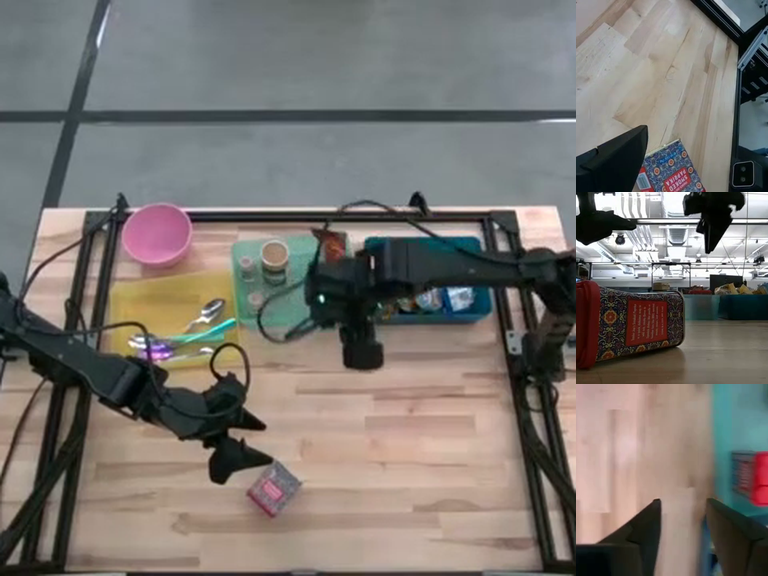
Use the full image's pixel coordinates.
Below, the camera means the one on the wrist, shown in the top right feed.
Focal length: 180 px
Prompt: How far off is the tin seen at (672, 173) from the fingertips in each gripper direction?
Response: Move 3.9 cm left, 10.1 cm down and 7.6 cm forward.

